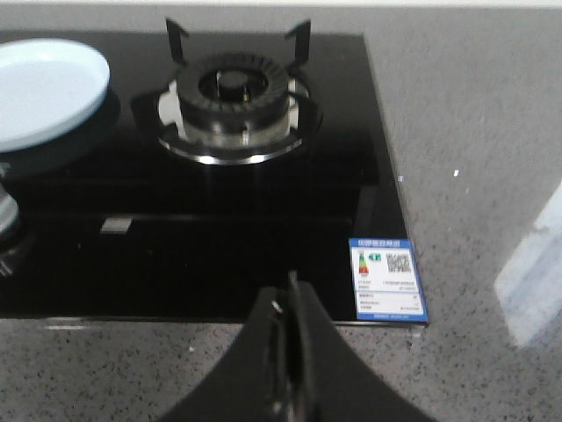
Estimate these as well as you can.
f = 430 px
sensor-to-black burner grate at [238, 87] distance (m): 0.41
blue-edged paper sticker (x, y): [386, 280]
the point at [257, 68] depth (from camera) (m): 0.44
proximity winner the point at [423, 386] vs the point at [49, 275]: point at [423, 386]
